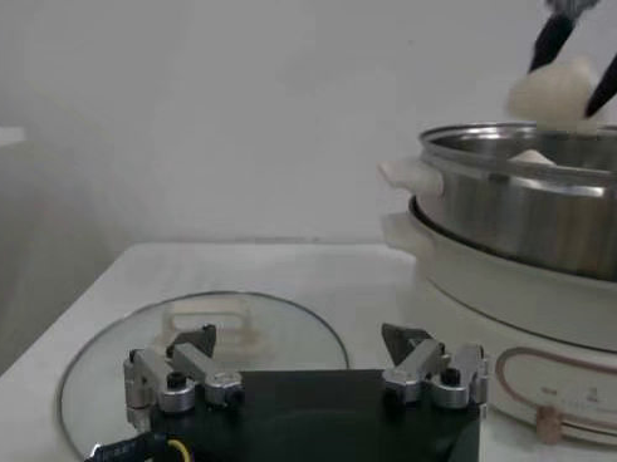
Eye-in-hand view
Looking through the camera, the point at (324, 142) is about 688 millimetres away.
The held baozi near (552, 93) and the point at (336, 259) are 384 millimetres apart.
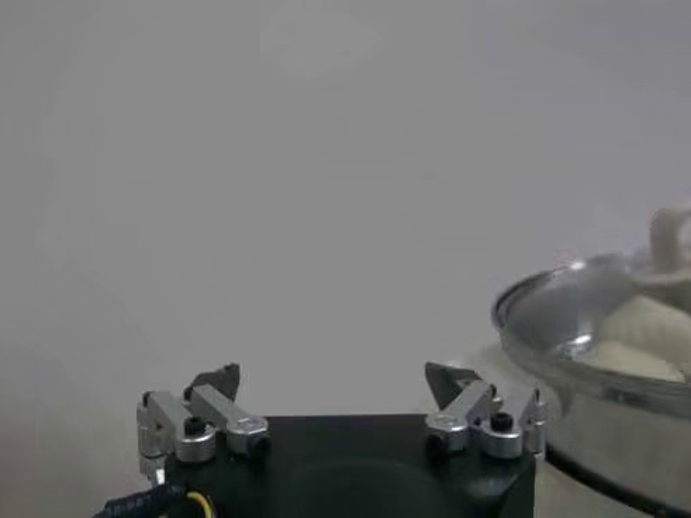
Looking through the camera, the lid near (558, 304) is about 405 millimetres away.
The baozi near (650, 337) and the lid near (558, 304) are 67 millimetres apart.
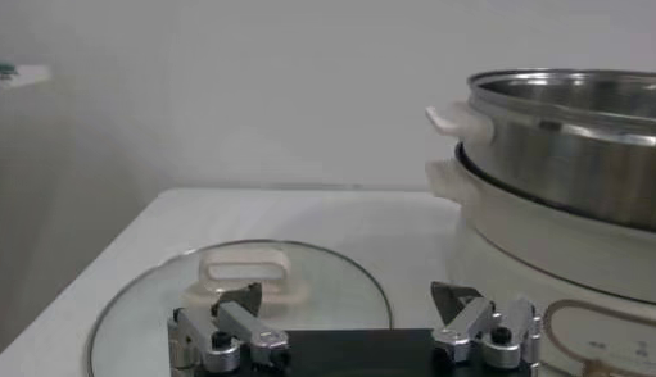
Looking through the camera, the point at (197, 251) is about 527 millimetres away.
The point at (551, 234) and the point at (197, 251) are 395 millimetres apart.
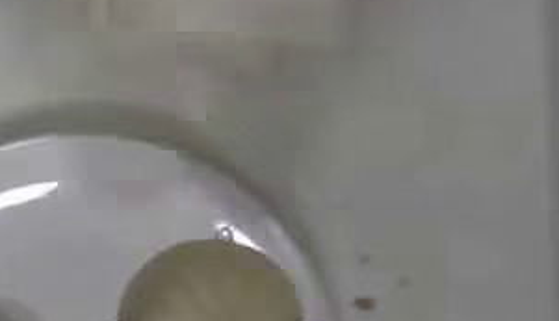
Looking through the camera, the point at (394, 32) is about 456 millimetres away.
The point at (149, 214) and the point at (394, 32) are 218 millimetres apart.
